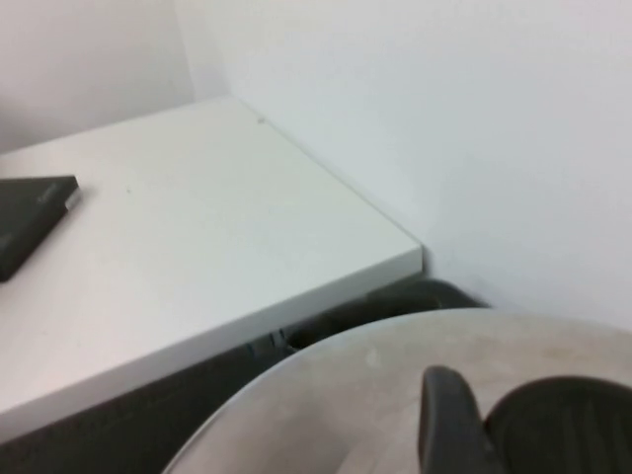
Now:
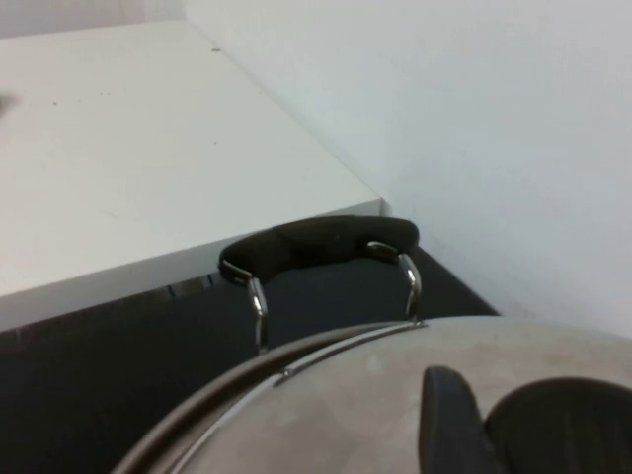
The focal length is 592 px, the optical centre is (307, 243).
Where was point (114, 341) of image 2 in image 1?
[207, 401]
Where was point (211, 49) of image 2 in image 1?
[257, 121]
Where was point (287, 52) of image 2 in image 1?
[324, 121]
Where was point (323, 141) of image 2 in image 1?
[365, 195]
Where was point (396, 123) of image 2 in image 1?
[426, 179]
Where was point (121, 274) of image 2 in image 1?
[206, 341]
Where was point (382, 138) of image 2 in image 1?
[416, 192]
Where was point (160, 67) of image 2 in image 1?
[215, 145]
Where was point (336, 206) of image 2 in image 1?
[383, 257]
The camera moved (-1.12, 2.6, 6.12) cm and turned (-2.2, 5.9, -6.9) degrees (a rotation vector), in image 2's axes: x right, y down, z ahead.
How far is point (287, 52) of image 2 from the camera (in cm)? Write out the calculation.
In image 1: (324, 121)
Lens distortion: small
Without the rotation = (324, 121) rotated by (2.2, -5.9, 6.9) degrees = (279, 96)
Parallax in y = 96 - 52 = 44 px
Pixels from centre = 96 - 243 = -147 px
Depth = (focal length × move down - pixels from centre × move ahead) / parallax = (592 × 2.6 - (-147) × 6.12) / 44 = (1539.2 - (-899.64)) / 44 = 2438.84 / 44 = 55.4 cm
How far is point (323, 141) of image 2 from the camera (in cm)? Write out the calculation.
In image 1: (365, 195)
Lens distortion: small
Without the rotation = (365, 195) rotated by (2.2, -5.9, 6.9) degrees = (311, 176)
Parallax in y = 176 - 141 = 35 px
Pixels from centre = 176 - 243 = -67 px
Depth = (focal length × move down - pixels from centre × move ahead) / parallax = (592 × 2.6 - (-67) × 6.12) / 35 = (1539.2 - (-410.04)) / 35 = 1949.24 / 35 = 55.7 cm
